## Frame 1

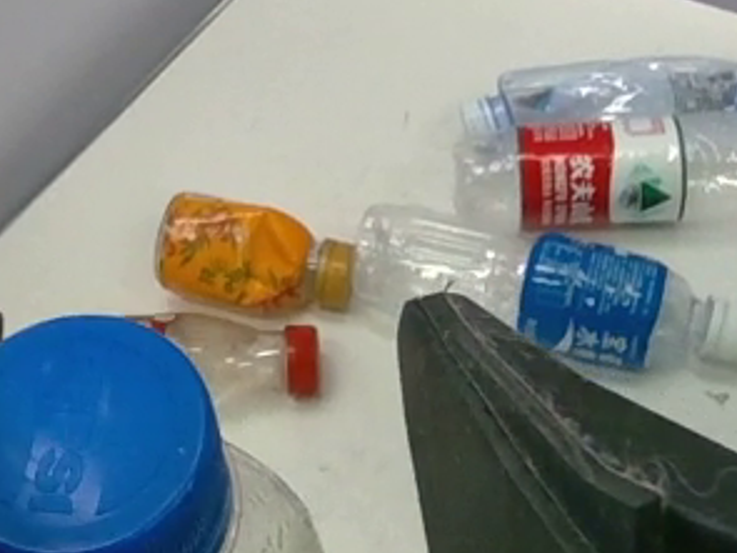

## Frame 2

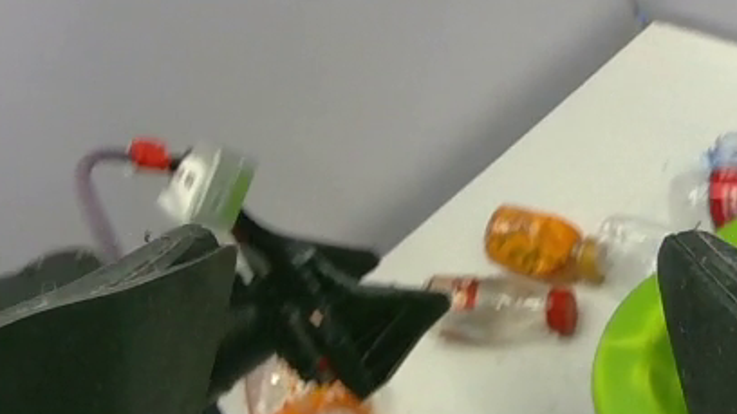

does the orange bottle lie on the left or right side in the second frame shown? right
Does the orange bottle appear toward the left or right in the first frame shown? left
